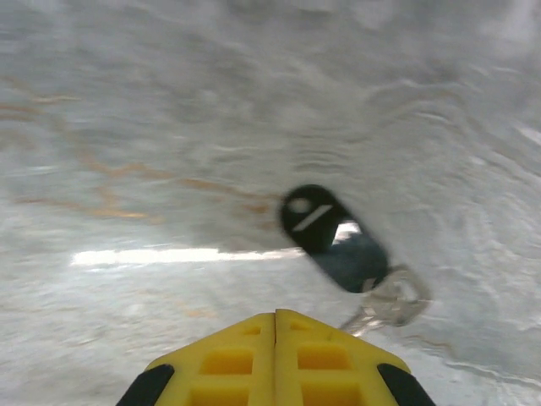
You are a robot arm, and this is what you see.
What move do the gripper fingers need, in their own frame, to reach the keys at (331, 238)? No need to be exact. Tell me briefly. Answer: 2 cm right, 1 cm up and 3 cm forward in the gripper frame.
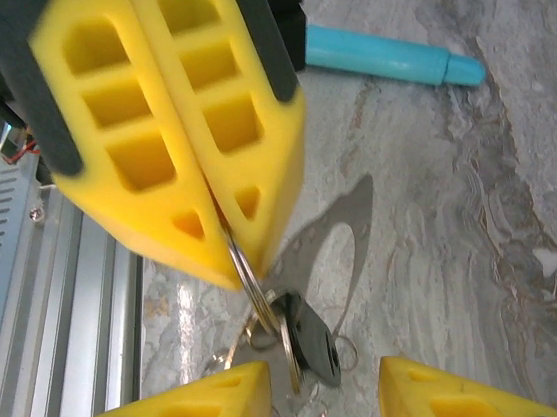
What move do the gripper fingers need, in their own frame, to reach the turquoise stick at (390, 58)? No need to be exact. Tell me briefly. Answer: 6 cm right, 6 cm up and 31 cm forward in the gripper frame.
